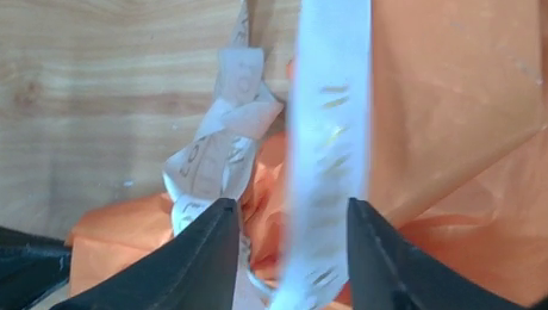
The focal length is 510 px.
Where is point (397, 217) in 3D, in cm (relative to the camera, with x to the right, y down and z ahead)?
(4.5, 2.3, 18.7)

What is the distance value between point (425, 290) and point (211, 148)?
18.3 centimetres

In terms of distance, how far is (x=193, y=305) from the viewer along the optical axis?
87 millimetres

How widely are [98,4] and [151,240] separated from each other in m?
0.19

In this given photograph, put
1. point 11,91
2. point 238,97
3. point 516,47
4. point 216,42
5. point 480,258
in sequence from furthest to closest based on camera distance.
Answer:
1. point 11,91
2. point 216,42
3. point 238,97
4. point 480,258
5. point 516,47

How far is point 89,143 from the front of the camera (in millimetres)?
369

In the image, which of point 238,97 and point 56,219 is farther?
point 56,219

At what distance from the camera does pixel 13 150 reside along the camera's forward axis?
40.8cm

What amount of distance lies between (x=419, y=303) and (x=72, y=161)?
1.143ft

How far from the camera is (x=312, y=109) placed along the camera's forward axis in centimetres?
17.8

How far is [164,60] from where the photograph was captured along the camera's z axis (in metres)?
0.34

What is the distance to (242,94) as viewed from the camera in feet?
0.94

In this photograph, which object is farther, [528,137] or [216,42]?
[216,42]

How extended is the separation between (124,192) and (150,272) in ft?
0.89

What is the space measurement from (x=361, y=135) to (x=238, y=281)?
9.4 centimetres

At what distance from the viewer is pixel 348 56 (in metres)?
0.18

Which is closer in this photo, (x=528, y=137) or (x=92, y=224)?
(x=528, y=137)

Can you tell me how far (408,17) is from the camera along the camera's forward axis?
18.5 cm

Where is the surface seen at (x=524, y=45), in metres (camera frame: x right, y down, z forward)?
(0.083, -0.036, 0.165)

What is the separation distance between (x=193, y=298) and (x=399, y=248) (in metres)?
0.04

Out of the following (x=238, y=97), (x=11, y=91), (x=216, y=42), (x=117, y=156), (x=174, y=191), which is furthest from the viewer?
(x=11, y=91)

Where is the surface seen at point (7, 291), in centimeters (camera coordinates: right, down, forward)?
(-15.6, 8.0, 30.5)

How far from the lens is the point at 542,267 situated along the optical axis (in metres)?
0.18
